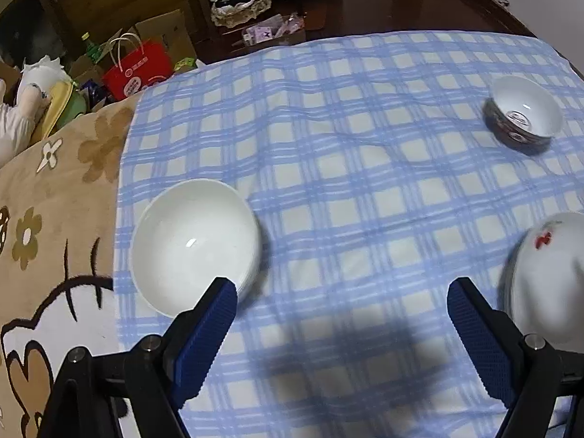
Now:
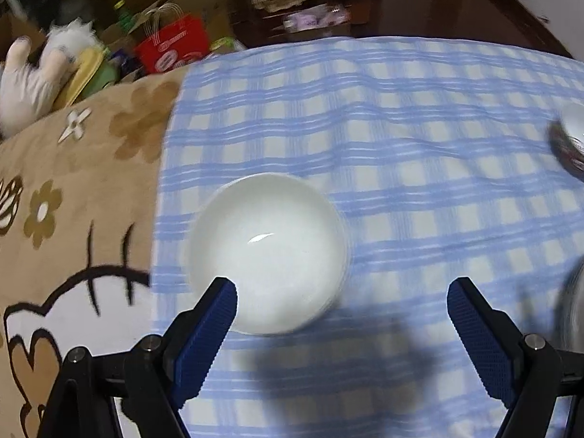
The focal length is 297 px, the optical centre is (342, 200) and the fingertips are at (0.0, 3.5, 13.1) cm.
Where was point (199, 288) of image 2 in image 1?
[144, 288]
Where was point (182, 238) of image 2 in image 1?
[130, 246]
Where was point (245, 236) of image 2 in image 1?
[179, 239]
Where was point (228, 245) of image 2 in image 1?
[166, 248]
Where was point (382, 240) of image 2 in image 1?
[301, 230]
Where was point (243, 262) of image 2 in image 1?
[180, 263]
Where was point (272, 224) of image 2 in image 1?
[201, 226]
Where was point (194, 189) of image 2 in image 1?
[144, 201]
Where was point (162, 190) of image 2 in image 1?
[119, 205]
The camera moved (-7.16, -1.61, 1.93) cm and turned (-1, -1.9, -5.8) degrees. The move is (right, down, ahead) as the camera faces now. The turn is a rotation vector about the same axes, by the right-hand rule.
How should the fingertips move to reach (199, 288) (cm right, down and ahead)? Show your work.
Match in image 1: (144, 288)
Lens distortion: too large to triangulate
Depth ≈ 21.0 cm
Right of the camera ≈ -11.5 cm
Down from the camera ≈ 7.0 cm
From the fingertips = (right, down, depth) − fingertips = (-11.5, 7.0, 21.0) − (0.0, 3.5, 13.1) = (-11.5, 3.5, 7.9) cm
If I closed now, would that point be between the fingertips? no
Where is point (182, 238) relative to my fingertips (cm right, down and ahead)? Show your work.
Match in image 1: (130, 246)
Lens distortion: too large to triangulate
Depth ≈ 27.4 cm
Right of the camera ≈ -16.6 cm
Down from the camera ≈ 3.9 cm
From the fingertips = (right, down, depth) − fingertips = (-16.6, 3.9, 27.4) − (0.0, 3.5, 13.1) = (-16.6, 0.4, 14.3) cm
If I closed now, would that point be between the fingertips? no
